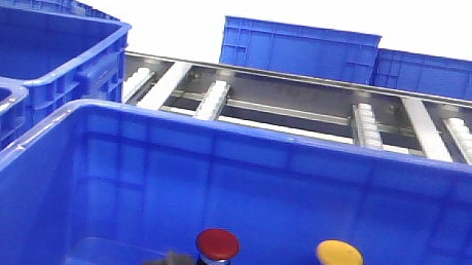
Splitting the picture with one vertical line so the yellow cap seen at column 337, row 256 and the red button seen at column 218, row 243 land on different sides, which side gets the red button seen at column 218, row 243: right or left? -> Left.
If this image had been mistakenly mirrored left-to-right, on which side of the yellow cap seen at column 337, row 256 would the red button seen at column 218, row 243 appear, left or right? -> Right.
